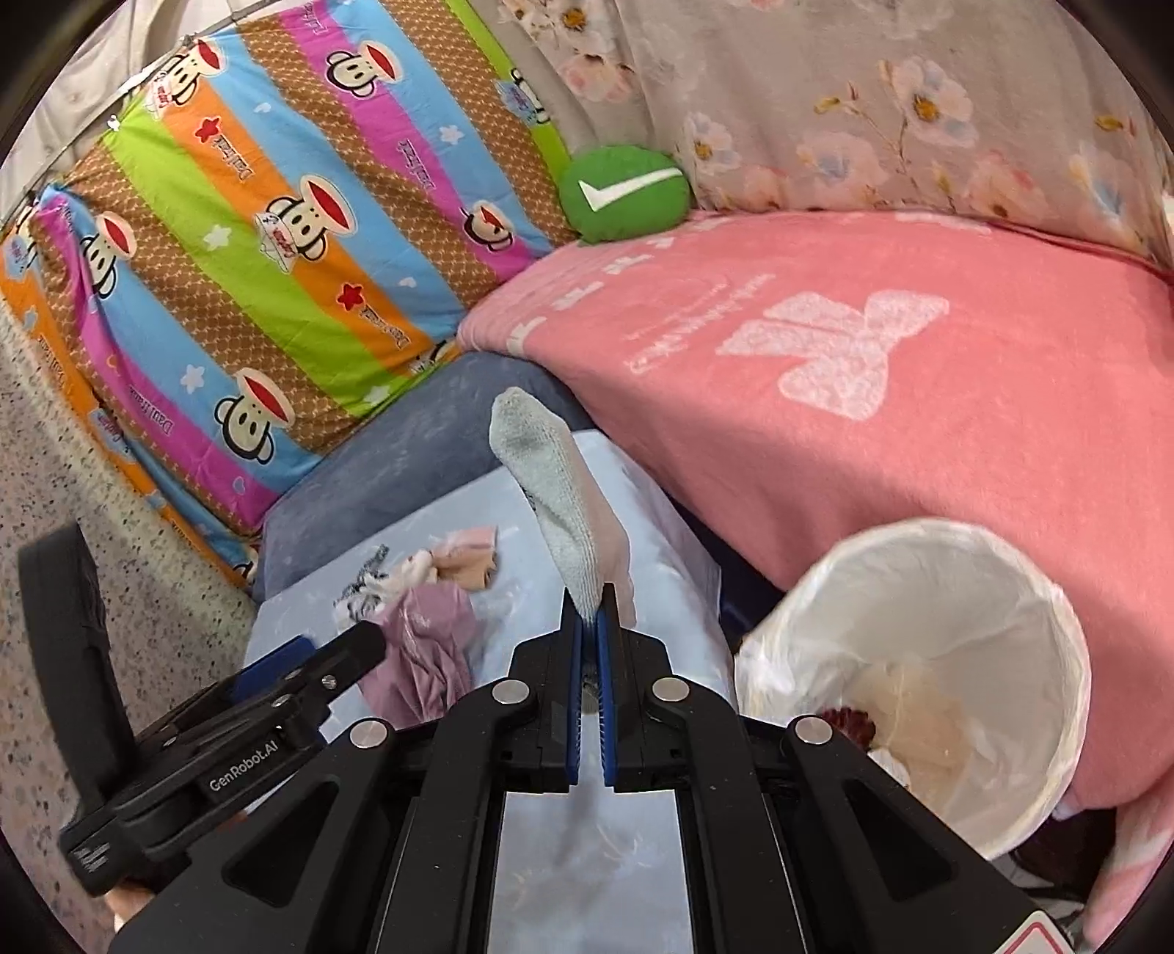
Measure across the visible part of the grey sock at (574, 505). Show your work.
Real span: about 2.1 cm
Edge pixels: (538, 524), (601, 491)
Span in the image = sqrt((601 - 538)^2 + (524 - 491)^2) = 71 px
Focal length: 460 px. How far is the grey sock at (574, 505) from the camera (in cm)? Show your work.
Depth = focal length * real span / span in the image = 460 * 2.1 / 71 = 13.6 cm
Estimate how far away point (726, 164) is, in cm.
83.8
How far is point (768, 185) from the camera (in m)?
0.829
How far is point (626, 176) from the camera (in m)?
0.990
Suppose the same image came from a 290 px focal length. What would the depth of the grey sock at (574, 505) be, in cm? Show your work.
Depth = focal length * real span / span in the image = 290 * 2.1 / 71 = 8.6 cm
